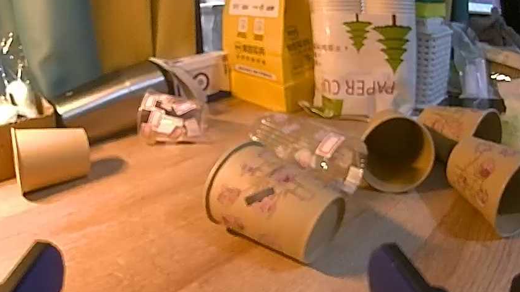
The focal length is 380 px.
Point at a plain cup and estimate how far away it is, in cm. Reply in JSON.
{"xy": [49, 157], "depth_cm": 35.5}
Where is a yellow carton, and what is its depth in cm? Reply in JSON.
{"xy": [264, 33], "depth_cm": 51.6}
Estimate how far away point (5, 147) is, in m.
0.39
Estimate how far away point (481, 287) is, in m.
0.20
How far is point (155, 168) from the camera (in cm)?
41.7
